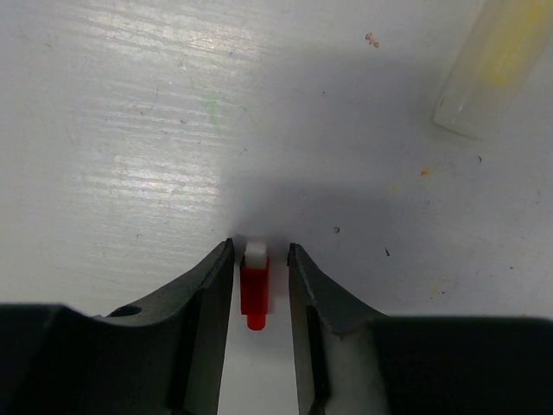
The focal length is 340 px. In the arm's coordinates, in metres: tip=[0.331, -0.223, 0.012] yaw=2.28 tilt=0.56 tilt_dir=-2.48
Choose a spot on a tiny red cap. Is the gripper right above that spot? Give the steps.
Tiny red cap: at (254, 290)
Spot straight below the gripper: (261, 249)
Error right in the picture ≈ -0.003 m
Error up in the picture ≈ -0.016 m
Picture right, in the arm's axes = (cos(yaw), sin(yaw)) = (cos(2.28), sin(2.28)) = (-0.651, 0.759)
Picture up, in the arm's axes = (-sin(yaw), cos(yaw)) = (-0.759, -0.651)
Move = error right * picture right + error up * picture up = -0.003 * (-0.651, 0.759) + (-0.016) * (-0.759, -0.651) = (0.014, 0.008) m
New position = tip + move = (0.331, -0.223) + (0.014, 0.008) = (0.345, -0.215) m
Distance to move = sqrt(0.014^2 + 0.008^2) = 0.016 m
Lined up (within 0.02 m)? 0.016 < 0.02, so yes
